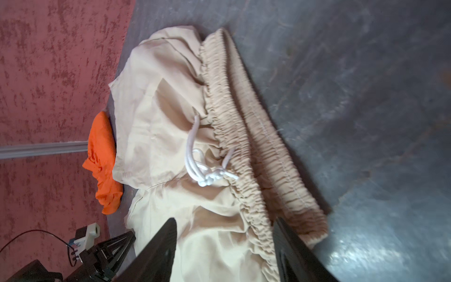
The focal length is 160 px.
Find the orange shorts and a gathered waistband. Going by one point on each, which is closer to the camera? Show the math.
Orange shorts: pixel (103, 158), depth: about 59.9 cm
Gathered waistband: pixel (244, 136), depth: about 17.0 cm
Depths: 17.0 < 59.9
Closer to the camera: gathered waistband
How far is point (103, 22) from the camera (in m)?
0.405
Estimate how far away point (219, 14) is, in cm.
20.3
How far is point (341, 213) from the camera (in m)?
0.126
